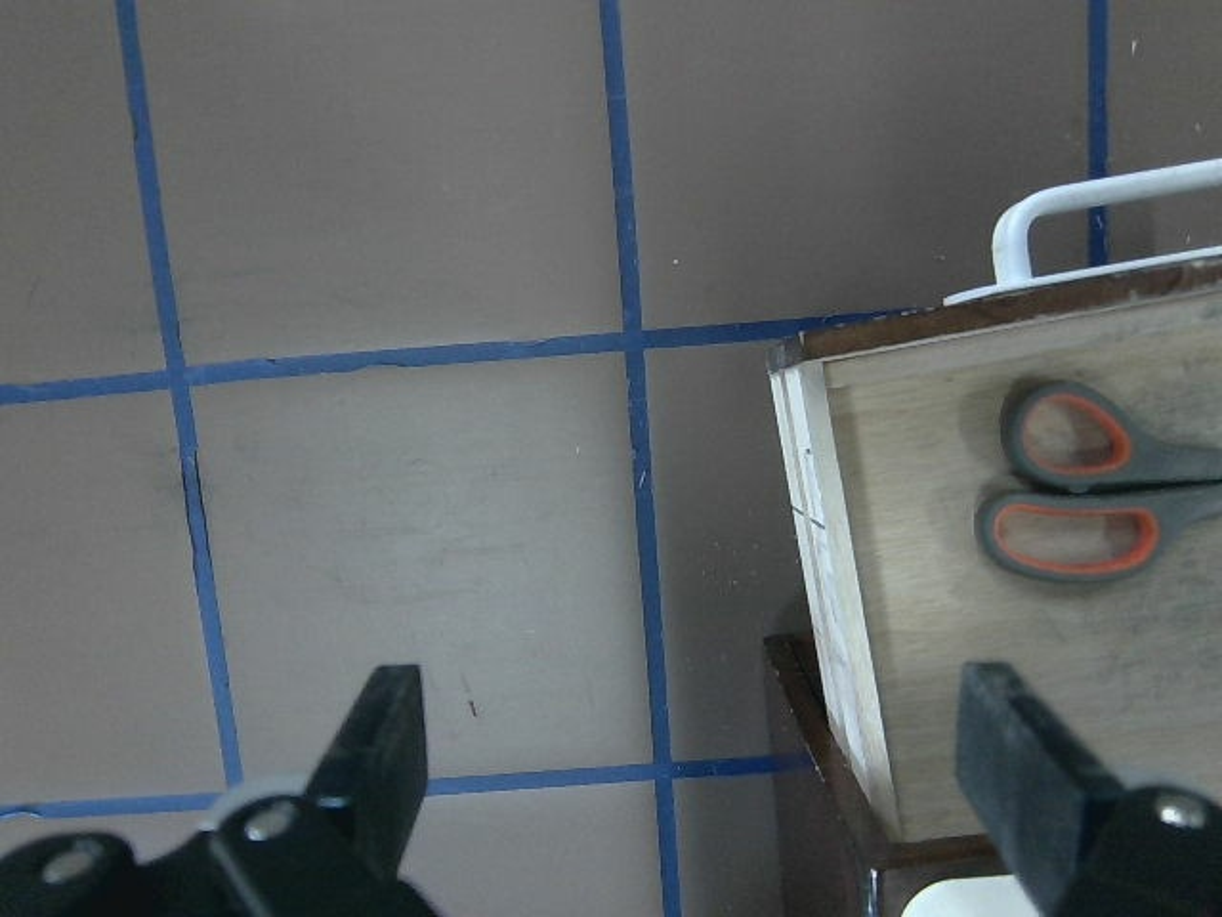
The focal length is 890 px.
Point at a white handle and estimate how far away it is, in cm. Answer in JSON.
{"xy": [1012, 258], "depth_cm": 30.9}
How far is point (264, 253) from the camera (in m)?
0.46
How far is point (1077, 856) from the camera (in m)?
0.08
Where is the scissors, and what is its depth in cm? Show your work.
Pixel: (1135, 488)
Endpoints: (1081, 581), (1125, 413)
Size in the image = sqrt((1125 - 1081)**2 + (581 - 413)**2) = 174 px
Real size ~ 6.7 cm
Depth = focal length * real size / size in the image = 890 * 6.7 / 174 = 34.3 cm
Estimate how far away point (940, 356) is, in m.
0.34
